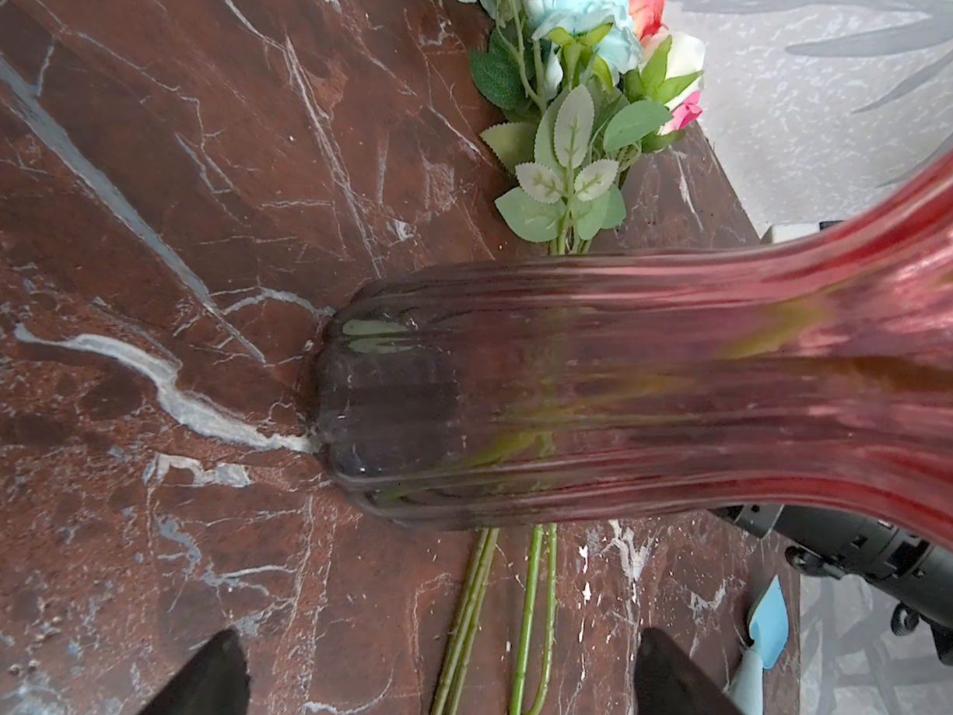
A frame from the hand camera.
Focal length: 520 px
the pink vase left/right of gripper: right
the pink vase vertical offset from gripper line, tool frame: up by 4.9 centimeters
end effector to the pink vase axial: 1.3 centimeters
